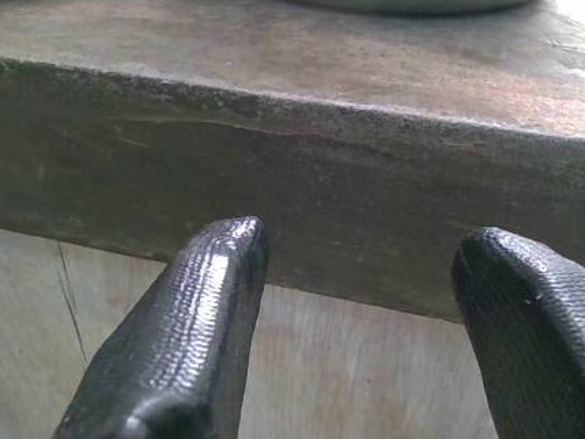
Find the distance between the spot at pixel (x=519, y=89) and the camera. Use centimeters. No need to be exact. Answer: 16 cm.
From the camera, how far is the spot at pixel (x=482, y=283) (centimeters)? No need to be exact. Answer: 9 cm.
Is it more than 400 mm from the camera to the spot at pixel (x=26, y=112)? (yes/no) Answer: No.
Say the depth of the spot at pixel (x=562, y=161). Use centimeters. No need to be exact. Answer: 14 cm.
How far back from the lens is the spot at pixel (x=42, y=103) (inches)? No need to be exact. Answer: 7 in.
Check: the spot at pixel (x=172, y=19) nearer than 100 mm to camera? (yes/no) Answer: No.
